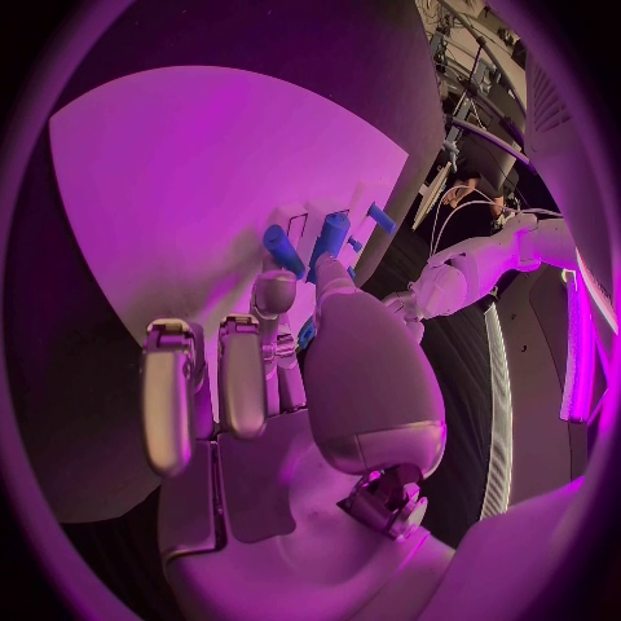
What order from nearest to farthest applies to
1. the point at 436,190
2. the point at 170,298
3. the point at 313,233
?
the point at 170,298 → the point at 313,233 → the point at 436,190

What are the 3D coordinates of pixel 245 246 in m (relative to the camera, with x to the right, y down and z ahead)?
(-0.041, -0.035, 0.112)

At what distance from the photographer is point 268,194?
10.1 cm

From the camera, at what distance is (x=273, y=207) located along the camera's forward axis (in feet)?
0.36

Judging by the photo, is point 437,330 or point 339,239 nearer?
point 339,239

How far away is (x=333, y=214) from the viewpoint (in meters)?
0.14

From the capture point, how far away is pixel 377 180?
199 mm

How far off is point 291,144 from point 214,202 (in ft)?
0.18

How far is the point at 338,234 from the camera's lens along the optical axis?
140mm

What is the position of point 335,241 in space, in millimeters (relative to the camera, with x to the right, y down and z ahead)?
(26, -47, 143)

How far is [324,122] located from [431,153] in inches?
20.42

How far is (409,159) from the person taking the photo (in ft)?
0.85

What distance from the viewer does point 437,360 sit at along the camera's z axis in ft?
3.53

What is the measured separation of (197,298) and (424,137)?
456mm

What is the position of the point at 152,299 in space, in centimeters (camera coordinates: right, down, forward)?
(-8.5, -0.5, 7.4)

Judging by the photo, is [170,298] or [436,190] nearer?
[170,298]

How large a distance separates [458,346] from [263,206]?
1933 millimetres

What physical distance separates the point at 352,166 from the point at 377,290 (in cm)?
129.9

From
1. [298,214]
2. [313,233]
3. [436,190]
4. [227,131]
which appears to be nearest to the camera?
[227,131]

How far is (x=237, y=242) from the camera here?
10.5cm

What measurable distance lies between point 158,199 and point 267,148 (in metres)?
0.06

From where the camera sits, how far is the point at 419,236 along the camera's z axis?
2.00 meters

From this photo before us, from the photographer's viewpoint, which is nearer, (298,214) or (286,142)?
(286,142)
